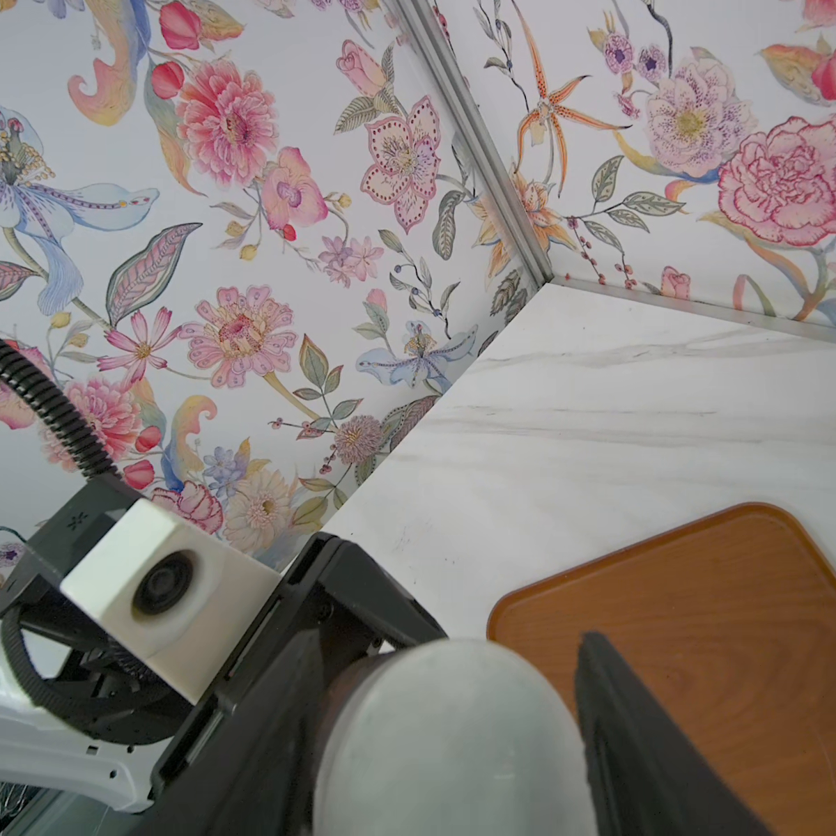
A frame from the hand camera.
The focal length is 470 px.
Is the wooden tray at x=770, y=650 positioned less than 100 cm from the arm's fingertips? True or false? True
